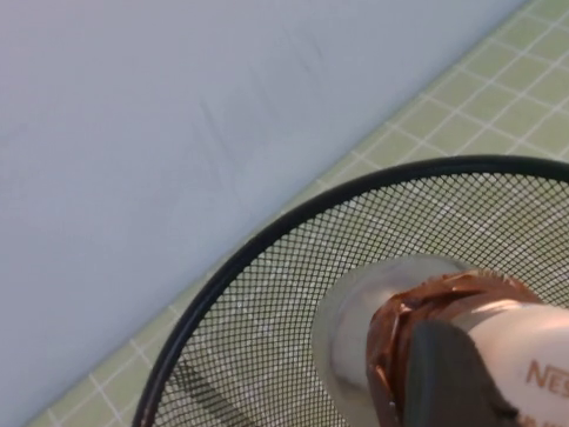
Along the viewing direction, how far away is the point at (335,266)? roughly 0.36 meters
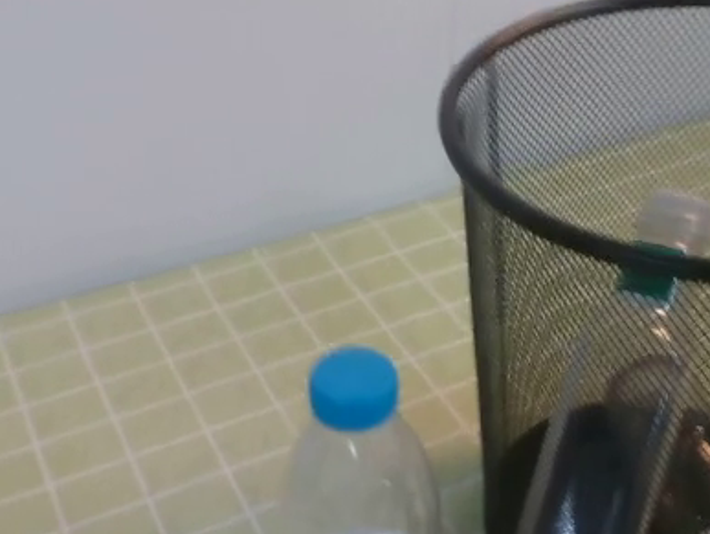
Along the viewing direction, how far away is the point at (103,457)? roughly 0.69 meters
